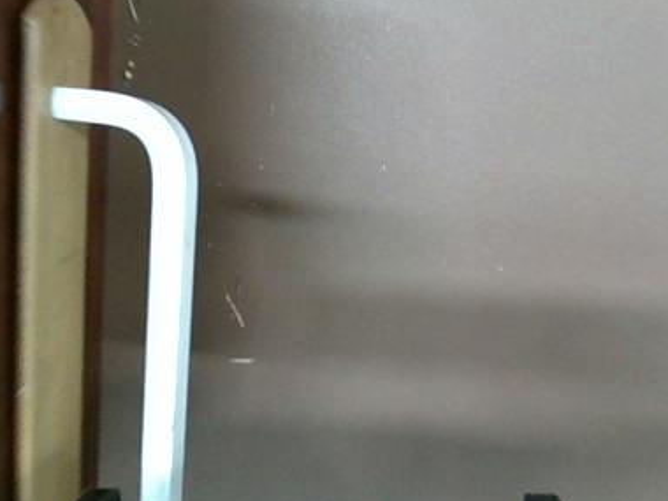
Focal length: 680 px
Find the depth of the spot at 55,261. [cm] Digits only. 15.4
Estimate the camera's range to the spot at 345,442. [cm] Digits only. 32.7
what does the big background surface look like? it's a plain, smooth brown surface with a few small specks and marks on it.
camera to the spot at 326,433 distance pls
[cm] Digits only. 32.7
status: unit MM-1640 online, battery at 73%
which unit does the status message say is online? the unit that's online is MM-1640.
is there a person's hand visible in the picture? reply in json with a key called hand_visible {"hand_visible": "no"}
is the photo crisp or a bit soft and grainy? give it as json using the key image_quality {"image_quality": "a bit soft and grainy"}
